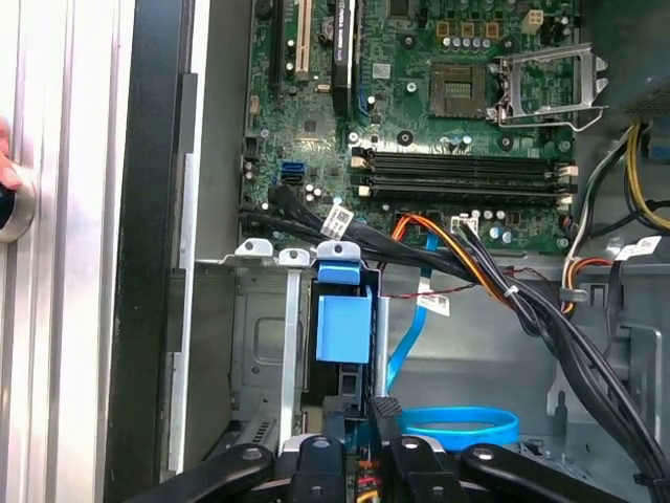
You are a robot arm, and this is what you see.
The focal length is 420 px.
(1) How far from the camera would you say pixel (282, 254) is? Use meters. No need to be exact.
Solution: 0.17 meters
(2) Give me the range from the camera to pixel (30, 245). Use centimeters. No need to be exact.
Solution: 34 centimeters
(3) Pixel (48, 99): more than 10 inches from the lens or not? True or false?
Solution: true
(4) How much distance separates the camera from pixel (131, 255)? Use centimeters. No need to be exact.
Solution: 15 centimeters
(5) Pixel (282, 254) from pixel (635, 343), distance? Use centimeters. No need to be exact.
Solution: 27 centimeters
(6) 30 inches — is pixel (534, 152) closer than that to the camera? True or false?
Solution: true
